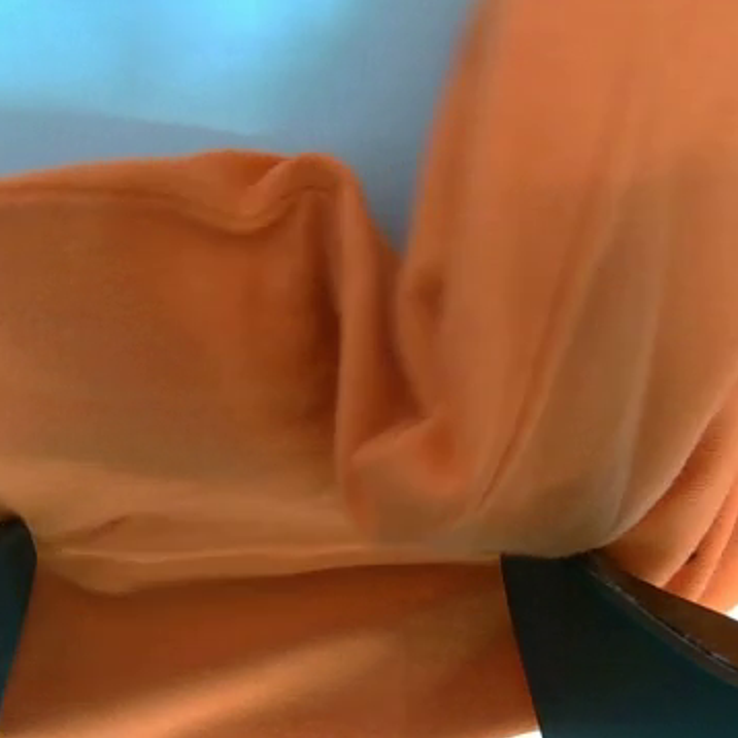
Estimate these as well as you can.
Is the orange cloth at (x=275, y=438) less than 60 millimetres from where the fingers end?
yep
